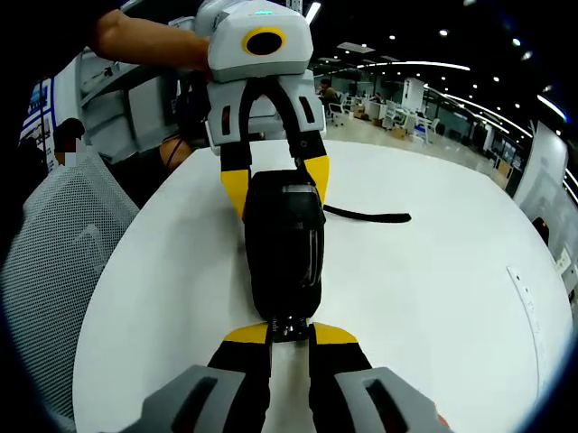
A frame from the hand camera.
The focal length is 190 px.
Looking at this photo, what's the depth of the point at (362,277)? It's 16.6 cm away.
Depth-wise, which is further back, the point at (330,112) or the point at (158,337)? I think the point at (330,112).
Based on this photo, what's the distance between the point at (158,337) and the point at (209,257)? It's about 9.7 cm.
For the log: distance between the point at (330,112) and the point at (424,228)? 426.8 cm
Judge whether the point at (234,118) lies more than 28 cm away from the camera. No
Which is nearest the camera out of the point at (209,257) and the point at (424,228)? It's the point at (209,257).
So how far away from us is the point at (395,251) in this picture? The camera is 18.8 cm from the point at (395,251).
